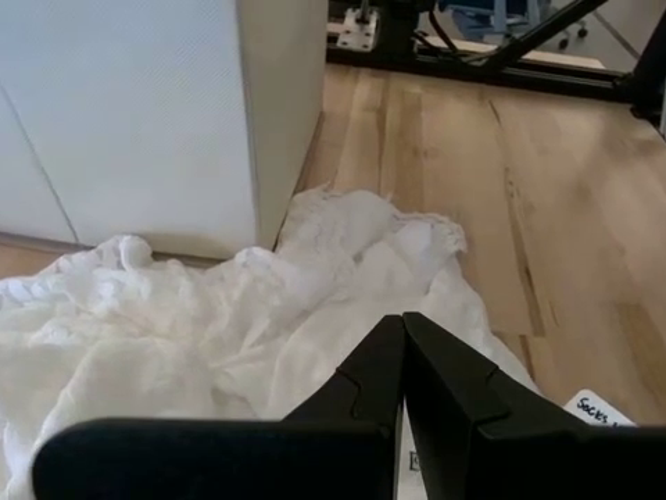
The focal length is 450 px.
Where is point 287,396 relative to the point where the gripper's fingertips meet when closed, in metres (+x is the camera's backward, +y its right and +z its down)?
(-0.130, -0.039, 0.058)

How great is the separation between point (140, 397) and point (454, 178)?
362mm

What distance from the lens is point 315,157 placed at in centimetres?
47.3

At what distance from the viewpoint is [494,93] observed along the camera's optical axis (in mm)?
632

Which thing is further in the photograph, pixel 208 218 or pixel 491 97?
pixel 491 97

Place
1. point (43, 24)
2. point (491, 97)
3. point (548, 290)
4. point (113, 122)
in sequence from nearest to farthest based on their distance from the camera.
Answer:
point (43, 24) → point (113, 122) → point (548, 290) → point (491, 97)

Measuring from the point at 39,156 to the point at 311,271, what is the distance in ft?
0.617

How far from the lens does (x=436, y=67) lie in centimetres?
65.2

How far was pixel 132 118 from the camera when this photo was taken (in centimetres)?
26.4

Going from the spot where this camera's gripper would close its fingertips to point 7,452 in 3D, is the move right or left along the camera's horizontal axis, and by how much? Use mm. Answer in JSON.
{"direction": "left", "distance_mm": 134}

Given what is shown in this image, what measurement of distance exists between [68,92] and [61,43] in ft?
0.091

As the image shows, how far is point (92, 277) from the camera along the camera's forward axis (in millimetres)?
296

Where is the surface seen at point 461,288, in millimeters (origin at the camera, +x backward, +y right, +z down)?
(-309, 90, 27)

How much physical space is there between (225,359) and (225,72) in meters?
0.153

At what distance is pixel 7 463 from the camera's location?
0.539 feet

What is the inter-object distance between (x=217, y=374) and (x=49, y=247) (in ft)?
0.672

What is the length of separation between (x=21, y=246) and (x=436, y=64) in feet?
1.831

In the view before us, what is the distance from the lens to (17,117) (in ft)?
0.901

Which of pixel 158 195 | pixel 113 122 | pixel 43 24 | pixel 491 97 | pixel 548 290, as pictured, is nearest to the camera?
pixel 43 24

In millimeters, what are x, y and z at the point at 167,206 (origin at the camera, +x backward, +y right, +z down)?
(-310, -112, -30)

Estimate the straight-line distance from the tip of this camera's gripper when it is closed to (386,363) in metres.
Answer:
0.034

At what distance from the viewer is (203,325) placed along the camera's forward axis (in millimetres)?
264

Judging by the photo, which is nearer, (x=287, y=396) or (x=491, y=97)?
(x=287, y=396)

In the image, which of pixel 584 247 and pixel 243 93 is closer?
pixel 243 93

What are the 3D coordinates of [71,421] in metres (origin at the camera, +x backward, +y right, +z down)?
(-0.179, -0.102, 0.067)

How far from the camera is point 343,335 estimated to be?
27.0 cm

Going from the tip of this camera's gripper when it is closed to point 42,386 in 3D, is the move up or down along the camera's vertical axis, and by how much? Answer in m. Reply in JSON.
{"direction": "down", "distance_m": 0.037}
